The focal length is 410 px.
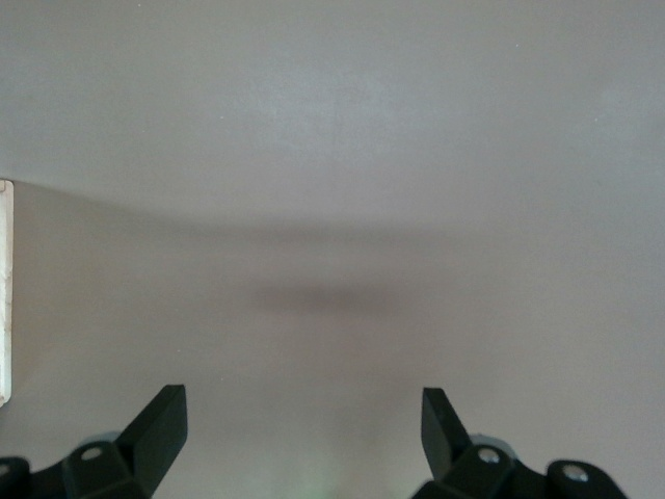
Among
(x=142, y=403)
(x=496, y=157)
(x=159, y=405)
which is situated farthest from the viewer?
(x=142, y=403)

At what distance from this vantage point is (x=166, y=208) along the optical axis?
1.784 feet

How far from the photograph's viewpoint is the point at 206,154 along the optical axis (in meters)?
0.529

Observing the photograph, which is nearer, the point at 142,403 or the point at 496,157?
the point at 496,157

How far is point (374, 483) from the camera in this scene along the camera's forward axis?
67.1 centimetres

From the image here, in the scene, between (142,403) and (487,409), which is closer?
(487,409)

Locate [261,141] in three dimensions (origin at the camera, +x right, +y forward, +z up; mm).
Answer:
(-99, 527, 134)

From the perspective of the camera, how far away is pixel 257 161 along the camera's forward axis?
0.533 metres

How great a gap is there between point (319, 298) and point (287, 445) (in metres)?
0.244

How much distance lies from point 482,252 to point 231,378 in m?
0.405

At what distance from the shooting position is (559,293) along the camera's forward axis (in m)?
0.583

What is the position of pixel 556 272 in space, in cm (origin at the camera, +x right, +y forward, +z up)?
(30.2, 57.5, -3.7)

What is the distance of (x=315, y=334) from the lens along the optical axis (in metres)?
0.594

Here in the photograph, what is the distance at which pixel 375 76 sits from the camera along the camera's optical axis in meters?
0.511

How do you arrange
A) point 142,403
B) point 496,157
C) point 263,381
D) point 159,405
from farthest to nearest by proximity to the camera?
point 142,403, point 263,381, point 496,157, point 159,405

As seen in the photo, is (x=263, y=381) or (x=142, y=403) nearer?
(x=263, y=381)

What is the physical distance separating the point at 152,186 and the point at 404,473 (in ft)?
1.933

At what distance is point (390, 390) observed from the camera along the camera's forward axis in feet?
2.035

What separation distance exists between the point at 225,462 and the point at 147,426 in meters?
0.613

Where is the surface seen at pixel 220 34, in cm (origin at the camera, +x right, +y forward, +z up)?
(-14.2, 49.9, 25.5)

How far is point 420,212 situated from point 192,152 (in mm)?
306

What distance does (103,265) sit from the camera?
0.563 metres

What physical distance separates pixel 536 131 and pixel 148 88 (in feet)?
1.609
